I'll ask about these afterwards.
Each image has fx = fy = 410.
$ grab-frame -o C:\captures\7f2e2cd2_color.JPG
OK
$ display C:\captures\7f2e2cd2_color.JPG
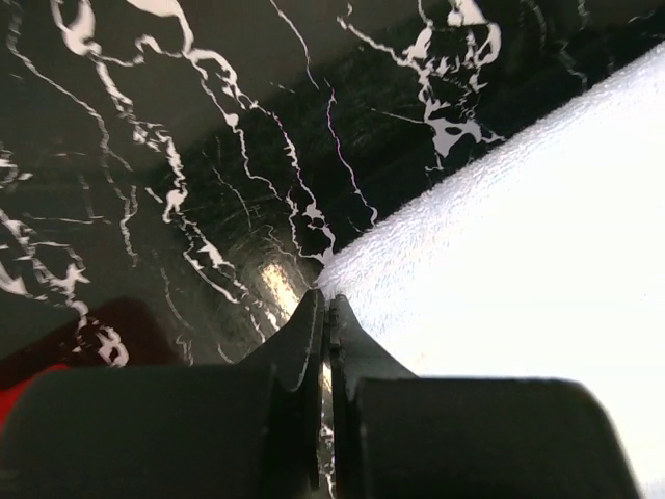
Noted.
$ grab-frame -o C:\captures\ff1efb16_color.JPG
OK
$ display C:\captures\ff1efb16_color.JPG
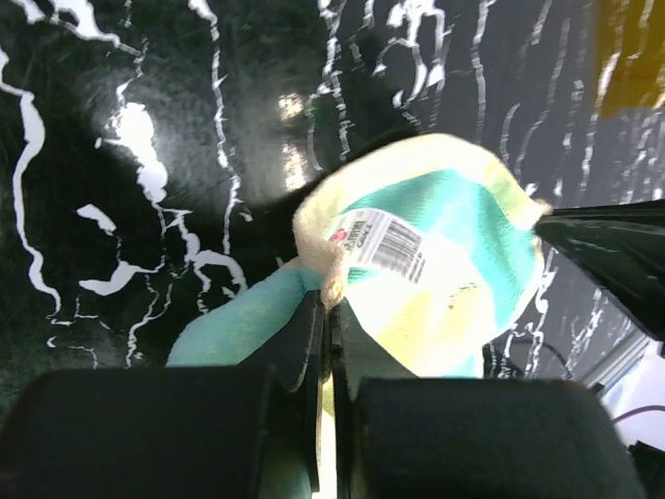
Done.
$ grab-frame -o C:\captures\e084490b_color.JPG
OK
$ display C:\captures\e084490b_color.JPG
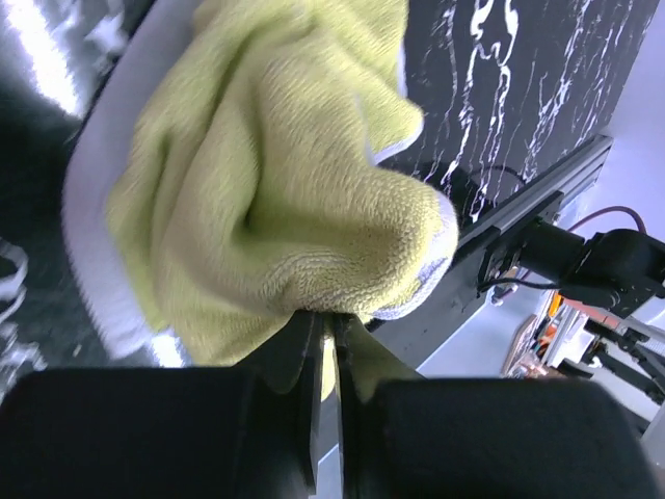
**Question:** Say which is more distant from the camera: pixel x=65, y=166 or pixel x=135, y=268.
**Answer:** That would be pixel x=135, y=268.

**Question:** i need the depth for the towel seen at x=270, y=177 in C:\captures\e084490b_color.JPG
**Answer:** 135 millimetres.

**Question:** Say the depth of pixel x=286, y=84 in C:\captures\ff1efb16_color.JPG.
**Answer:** Roughly 138 millimetres.

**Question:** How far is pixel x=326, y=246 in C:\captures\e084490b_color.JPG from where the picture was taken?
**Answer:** It's 129 millimetres away.

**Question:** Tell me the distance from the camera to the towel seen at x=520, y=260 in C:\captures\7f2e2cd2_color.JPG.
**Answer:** It's about 204 millimetres away.

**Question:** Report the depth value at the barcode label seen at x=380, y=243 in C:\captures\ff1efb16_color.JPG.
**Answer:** I'd estimate 187 millimetres.

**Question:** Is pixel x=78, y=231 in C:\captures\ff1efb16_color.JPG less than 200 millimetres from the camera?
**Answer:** yes

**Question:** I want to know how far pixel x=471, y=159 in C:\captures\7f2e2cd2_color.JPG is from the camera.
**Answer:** Somewhere near 235 millimetres.

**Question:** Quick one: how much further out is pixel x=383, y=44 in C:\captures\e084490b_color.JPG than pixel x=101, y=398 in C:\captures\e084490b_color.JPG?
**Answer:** About 149 millimetres further away.

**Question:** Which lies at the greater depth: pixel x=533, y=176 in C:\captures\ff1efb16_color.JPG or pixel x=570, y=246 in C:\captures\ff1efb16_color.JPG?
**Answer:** Pixel x=533, y=176 in C:\captures\ff1efb16_color.JPG lies farther out.

